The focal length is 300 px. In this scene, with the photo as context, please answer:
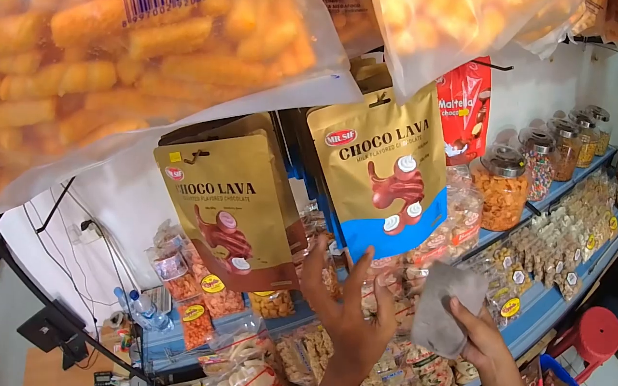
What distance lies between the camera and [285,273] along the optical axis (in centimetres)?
39.4

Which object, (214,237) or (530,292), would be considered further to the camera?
(530,292)

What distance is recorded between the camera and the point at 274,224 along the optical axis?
34.6cm

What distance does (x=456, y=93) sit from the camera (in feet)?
1.58

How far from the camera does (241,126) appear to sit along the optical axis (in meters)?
0.37

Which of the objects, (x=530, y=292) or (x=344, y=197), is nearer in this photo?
(x=344, y=197)

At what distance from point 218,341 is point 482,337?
697 millimetres

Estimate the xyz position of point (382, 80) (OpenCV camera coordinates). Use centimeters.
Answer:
(10.0, -15.9, 38.6)

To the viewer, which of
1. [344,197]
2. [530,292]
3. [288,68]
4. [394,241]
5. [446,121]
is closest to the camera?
[288,68]

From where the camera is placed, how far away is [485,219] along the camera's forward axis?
101.8 centimetres

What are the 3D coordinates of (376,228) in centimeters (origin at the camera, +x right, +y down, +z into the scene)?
(8.8, 4.7, 38.2)

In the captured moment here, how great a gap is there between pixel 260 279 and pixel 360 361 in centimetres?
17.5

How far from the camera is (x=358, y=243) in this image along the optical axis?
1.294ft

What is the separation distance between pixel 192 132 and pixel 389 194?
267 millimetres

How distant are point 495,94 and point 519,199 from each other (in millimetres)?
567

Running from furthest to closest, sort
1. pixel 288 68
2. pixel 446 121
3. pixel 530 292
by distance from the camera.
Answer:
pixel 530 292, pixel 446 121, pixel 288 68

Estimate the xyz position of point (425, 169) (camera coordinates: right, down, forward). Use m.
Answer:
(0.154, -0.031, 0.371)

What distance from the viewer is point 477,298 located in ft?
1.39

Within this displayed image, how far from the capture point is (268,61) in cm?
11.1

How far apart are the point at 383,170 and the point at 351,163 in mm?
44

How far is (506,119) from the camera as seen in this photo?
1.29 m

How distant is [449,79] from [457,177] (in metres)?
0.58
